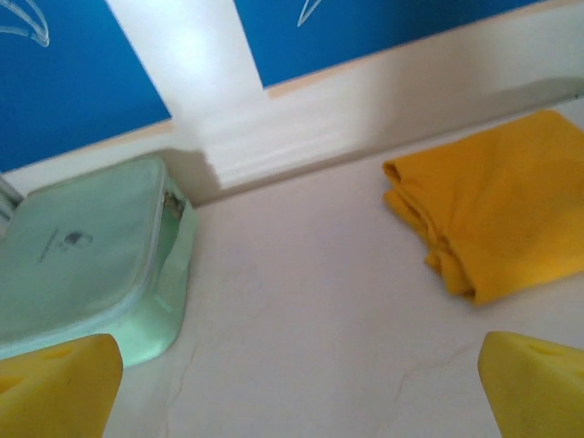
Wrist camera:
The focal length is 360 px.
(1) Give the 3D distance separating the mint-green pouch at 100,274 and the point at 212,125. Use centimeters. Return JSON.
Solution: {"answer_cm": 23.0}
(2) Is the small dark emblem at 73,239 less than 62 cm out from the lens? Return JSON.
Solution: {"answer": true}
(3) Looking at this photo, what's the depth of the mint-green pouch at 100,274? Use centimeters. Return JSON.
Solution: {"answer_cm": 35.7}
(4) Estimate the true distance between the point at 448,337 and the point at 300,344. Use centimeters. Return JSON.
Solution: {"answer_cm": 13.5}
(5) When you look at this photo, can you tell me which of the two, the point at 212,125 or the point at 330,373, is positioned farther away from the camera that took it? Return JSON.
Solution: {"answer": "point at 212,125"}
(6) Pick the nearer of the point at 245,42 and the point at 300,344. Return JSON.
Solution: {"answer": "point at 300,344"}
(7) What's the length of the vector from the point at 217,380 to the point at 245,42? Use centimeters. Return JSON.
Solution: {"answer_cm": 36.4}
